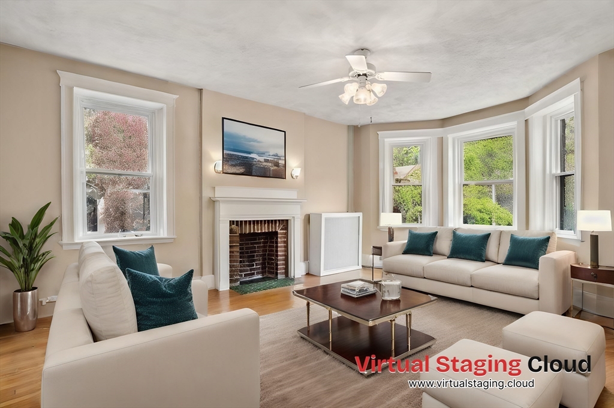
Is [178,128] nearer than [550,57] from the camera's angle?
No

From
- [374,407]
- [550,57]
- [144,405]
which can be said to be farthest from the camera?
[550,57]

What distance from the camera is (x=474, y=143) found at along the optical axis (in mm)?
5512

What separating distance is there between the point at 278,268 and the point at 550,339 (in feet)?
12.8

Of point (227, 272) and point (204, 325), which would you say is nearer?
point (204, 325)

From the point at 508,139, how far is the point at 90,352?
5754 millimetres

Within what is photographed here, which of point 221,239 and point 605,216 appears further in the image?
point 221,239

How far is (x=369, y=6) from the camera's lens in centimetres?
256

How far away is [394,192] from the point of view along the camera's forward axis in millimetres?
6242

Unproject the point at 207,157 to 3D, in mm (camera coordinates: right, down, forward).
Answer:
(-1390, -651, 4527)

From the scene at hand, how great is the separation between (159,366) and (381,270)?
16.5 ft

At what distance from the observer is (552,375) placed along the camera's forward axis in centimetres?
157

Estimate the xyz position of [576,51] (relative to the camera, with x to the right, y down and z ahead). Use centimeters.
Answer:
(275, -156, 330)

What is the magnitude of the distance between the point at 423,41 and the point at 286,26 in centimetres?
132

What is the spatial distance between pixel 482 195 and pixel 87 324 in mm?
5582

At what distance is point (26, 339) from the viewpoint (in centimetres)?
288

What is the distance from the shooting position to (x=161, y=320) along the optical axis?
153 cm

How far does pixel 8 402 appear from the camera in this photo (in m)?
1.97

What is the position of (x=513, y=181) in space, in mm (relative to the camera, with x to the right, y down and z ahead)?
(3157, -344, 4941)

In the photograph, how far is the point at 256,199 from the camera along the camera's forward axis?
4.85 meters

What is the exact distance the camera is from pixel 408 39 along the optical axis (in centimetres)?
304

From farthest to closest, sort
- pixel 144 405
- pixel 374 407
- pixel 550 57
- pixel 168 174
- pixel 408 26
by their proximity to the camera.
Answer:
1. pixel 168 174
2. pixel 550 57
3. pixel 408 26
4. pixel 374 407
5. pixel 144 405

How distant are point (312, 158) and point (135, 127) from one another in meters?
2.87
